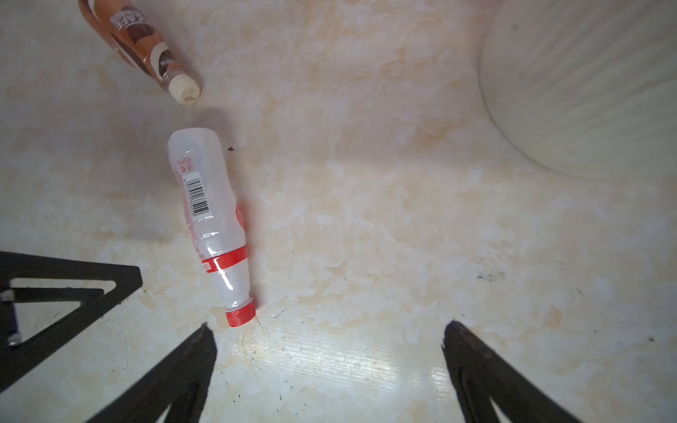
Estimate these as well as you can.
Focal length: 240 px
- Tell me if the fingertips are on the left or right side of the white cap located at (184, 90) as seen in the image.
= right
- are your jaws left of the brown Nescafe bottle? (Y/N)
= N
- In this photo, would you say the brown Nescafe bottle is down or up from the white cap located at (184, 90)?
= up
